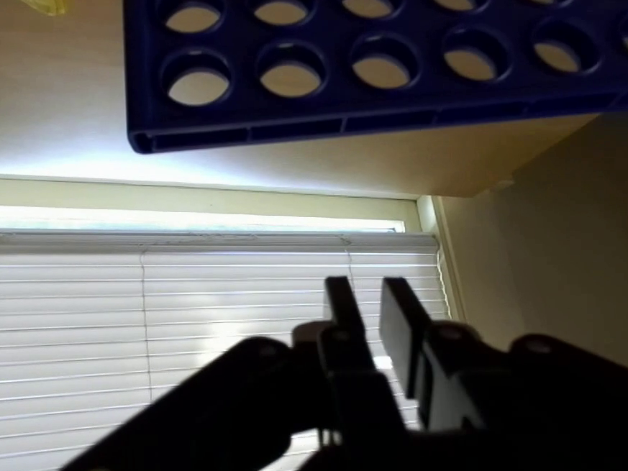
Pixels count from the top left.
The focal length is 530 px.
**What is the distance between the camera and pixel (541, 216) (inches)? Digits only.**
38

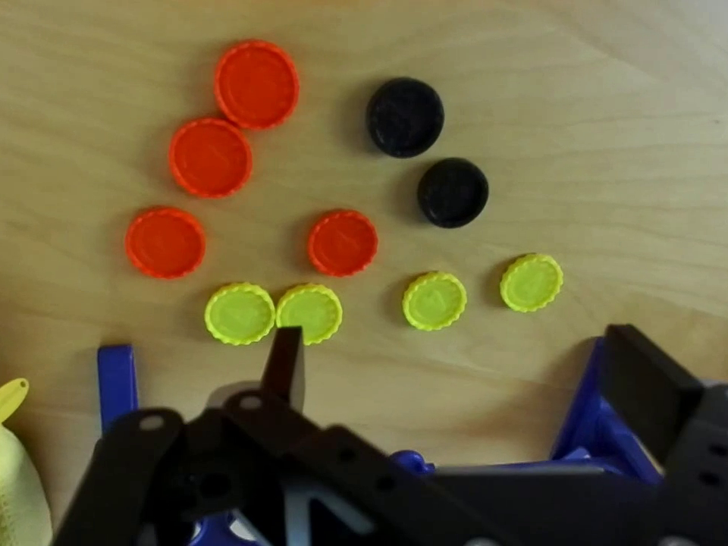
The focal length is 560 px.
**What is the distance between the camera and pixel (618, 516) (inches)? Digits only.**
3

